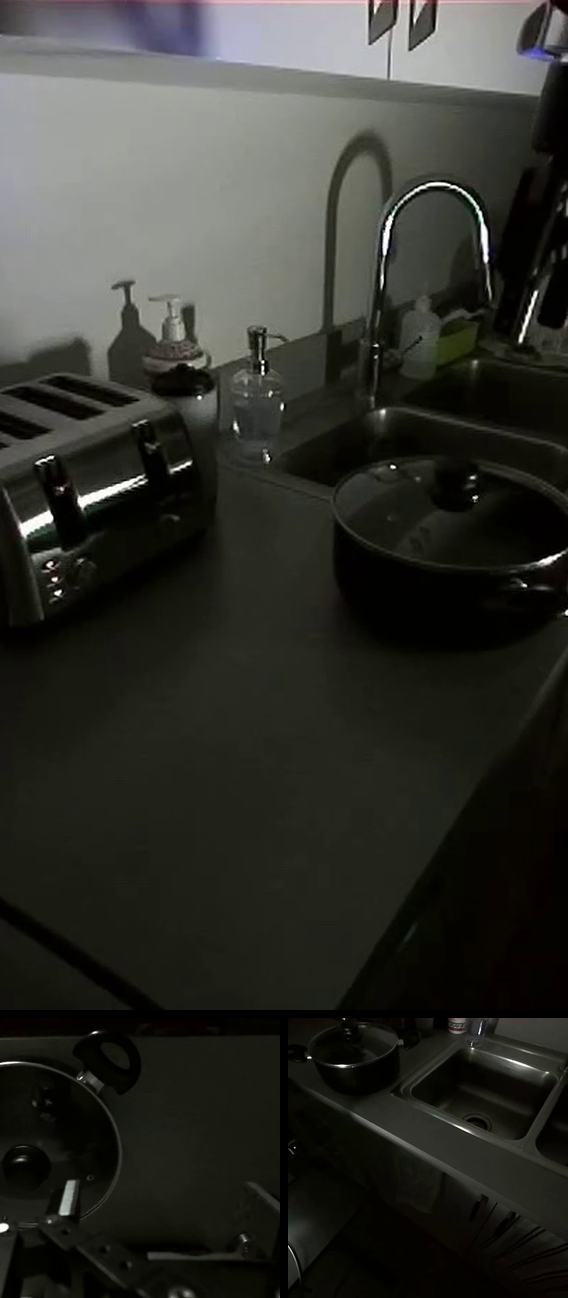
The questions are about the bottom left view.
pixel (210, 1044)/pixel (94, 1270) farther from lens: pixel (210, 1044)
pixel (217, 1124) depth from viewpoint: 51.3 centimetres
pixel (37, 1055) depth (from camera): 40.6 centimetres
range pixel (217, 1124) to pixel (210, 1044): 13.6 centimetres
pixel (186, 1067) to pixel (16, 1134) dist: 29.1 centimetres
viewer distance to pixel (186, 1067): 45.6 centimetres
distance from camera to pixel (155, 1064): 44.5 centimetres
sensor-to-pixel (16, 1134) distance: 44.8 centimetres
